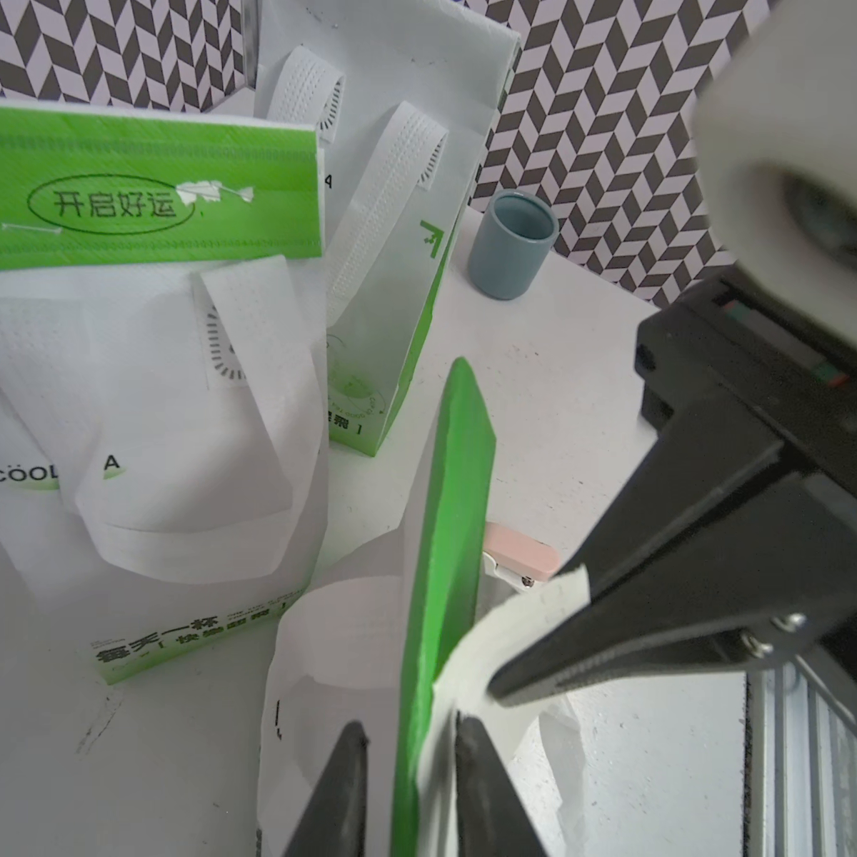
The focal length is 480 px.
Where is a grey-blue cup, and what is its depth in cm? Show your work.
Position in the image: (516, 233)
Endpoints: (479, 230), (543, 260)
Span in pixels = √((543 − 479)² + (260 − 230)²) = 71 px
Physical span ≈ 6.8 cm
Distance = focal length × physical span ÷ span in pixels = 480 × 6.8 ÷ 71 = 46.0 cm
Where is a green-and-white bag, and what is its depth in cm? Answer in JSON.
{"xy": [73, 260], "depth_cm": 12.0}
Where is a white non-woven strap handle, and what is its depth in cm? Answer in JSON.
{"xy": [407, 153], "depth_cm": 23.2}
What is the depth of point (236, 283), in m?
0.132
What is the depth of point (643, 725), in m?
0.347
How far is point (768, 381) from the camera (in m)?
0.097
